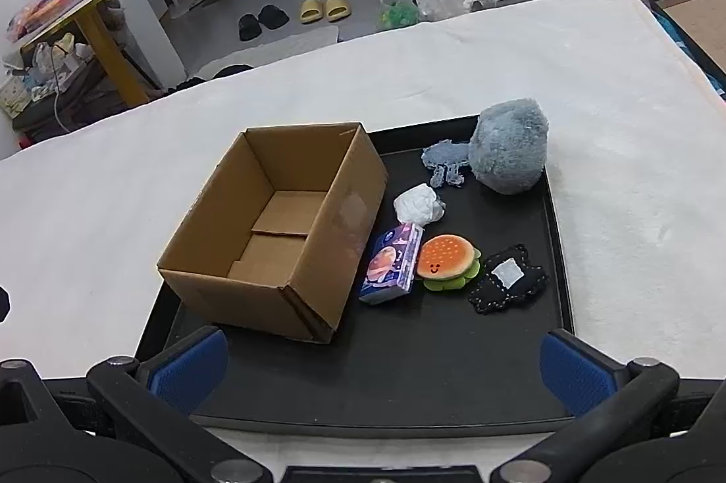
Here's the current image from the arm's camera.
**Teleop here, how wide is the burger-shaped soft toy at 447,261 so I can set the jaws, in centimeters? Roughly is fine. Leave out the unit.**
5

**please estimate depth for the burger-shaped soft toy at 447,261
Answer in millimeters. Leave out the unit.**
428

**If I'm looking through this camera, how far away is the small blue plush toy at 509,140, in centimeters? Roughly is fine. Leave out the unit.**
44

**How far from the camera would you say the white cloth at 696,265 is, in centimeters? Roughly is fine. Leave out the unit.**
37

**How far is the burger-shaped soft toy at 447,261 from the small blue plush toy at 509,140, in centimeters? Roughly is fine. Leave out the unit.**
13

